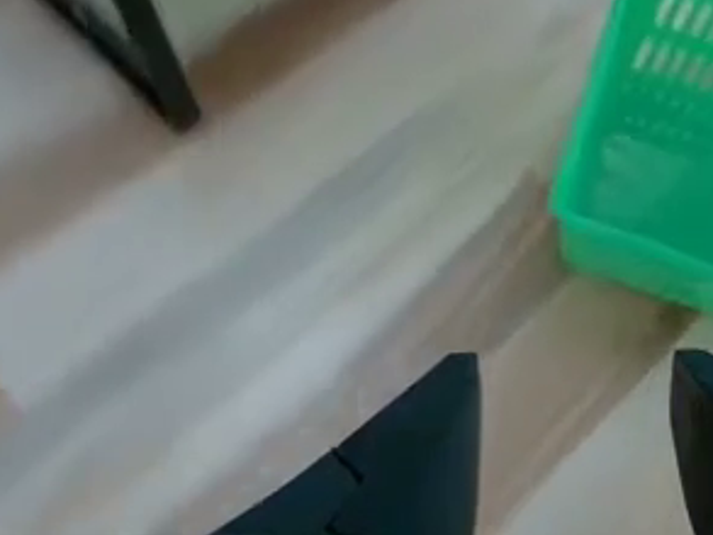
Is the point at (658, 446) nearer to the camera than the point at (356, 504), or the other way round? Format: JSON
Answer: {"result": "point at (356, 504)"}
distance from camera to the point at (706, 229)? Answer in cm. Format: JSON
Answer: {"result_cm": 28.6}
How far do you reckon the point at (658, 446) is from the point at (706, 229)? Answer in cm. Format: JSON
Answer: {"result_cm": 8.7}
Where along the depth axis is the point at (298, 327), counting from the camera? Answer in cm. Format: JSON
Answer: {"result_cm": 27.9}
